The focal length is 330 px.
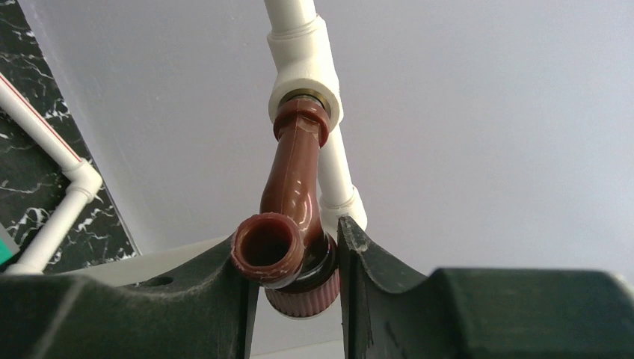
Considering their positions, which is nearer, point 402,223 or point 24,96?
point 24,96

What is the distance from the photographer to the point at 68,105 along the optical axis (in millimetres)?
497

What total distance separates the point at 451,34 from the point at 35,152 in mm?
611

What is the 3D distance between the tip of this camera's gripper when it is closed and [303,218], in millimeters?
37

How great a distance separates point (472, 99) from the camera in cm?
52.6

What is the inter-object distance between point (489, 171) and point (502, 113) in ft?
0.330

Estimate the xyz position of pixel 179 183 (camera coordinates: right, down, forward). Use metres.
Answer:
(-0.239, 0.001, 0.560)

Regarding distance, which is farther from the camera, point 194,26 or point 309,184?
point 194,26

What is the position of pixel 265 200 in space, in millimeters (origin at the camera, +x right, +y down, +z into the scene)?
(-19, 6, 115)

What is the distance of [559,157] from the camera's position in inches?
21.81

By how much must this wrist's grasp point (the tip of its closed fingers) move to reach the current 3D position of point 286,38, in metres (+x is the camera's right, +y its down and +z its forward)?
(-0.008, -0.091, 0.015)

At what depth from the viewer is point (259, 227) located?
95 mm

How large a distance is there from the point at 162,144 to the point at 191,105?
0.083 metres

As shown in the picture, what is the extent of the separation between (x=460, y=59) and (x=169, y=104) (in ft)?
1.542

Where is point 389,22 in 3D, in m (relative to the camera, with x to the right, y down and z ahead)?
(0.109, -0.244, 0.492)

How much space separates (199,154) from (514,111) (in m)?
0.529

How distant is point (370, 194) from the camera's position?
57.5 cm

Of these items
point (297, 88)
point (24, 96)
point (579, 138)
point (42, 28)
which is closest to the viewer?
point (297, 88)

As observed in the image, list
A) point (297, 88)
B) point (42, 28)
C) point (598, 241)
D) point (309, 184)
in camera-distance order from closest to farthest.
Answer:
point (309, 184) < point (297, 88) < point (42, 28) < point (598, 241)

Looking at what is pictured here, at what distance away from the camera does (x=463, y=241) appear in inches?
23.75

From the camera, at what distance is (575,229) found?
23.49 inches

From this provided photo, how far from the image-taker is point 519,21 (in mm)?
487

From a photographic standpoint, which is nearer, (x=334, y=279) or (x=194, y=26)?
(x=334, y=279)

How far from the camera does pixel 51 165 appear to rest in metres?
0.439

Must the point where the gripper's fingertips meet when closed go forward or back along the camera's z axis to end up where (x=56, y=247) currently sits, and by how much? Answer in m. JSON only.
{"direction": "forward", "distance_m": 0.241}

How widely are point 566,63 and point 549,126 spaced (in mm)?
100

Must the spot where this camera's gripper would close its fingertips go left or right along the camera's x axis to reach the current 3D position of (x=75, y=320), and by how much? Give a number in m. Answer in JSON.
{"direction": "left", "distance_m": 0.018}
